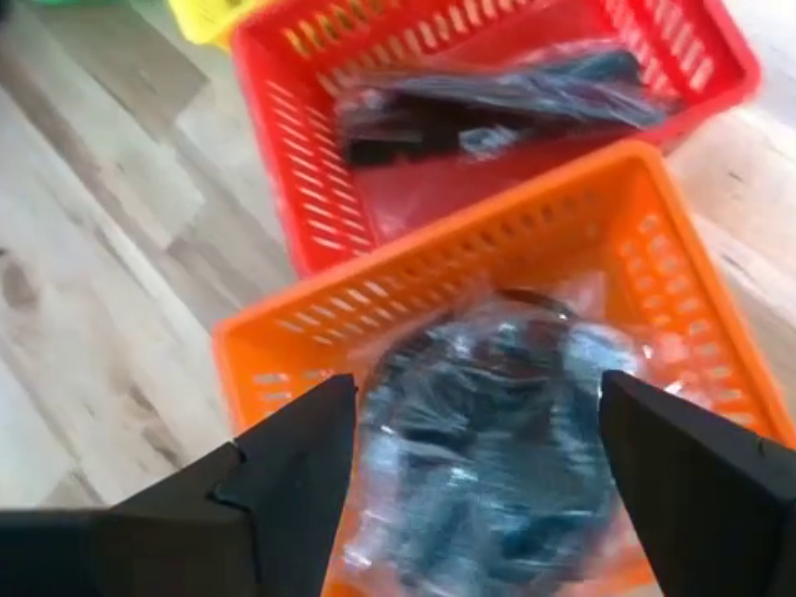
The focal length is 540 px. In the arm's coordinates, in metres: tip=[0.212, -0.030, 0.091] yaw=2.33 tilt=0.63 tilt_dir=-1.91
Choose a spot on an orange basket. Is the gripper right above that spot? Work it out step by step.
Orange basket: pixel (596, 218)
Going straight down, the gripper lands at: (534, 396)
Error right in the picture ≈ 0.022 m
Error up in the picture ≈ 0.058 m
Picture right, in the arm's axes = (cos(yaw), sin(yaw)) = (cos(2.33), sin(2.33)) = (-0.688, 0.725)
Picture up, in the arm's axes = (-sin(yaw), cos(yaw)) = (-0.725, -0.688)
Move = error right × picture right + error up × picture up = 0.022 × (-0.688, 0.725) + 0.058 × (-0.725, -0.688) = (-0.057, -0.024) m
Goal = tip + move = (0.212, -0.030) + (-0.057, -0.024) = (0.155, -0.054) m
Length of the move = √((-0.057)² + (-0.024)²) = 0.062 m
Lined up (within 0.02 m)? 0.062 ≥ 0.02, so no
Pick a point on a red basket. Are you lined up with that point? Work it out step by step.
Red basket: pixel (309, 42)
Going straight down, the gripper lands at: (534, 396)
Error right in the picture ≈ -0.085 m
Error up in the picture ≈ 0.141 m
Picture right, in the arm's axes = (cos(yaw), sin(yaw)) = (cos(2.33), sin(2.33)) = (-0.688, 0.725)
Picture up, in the arm's axes = (-sin(yaw), cos(yaw)) = (-0.725, -0.688)
Move = error right × picture right + error up × picture up = -0.085 × (-0.688, 0.725) + 0.141 × (-0.725, -0.688) = (-0.044, -0.159) m
Goal = tip + move = (0.212, -0.030) + (-0.044, -0.159) = (0.168, -0.189) m
Length of the move = √((-0.044)² + (-0.159)²) = 0.165 m
Lined up (within 0.02 m)? 0.165 ≥ 0.02, so no
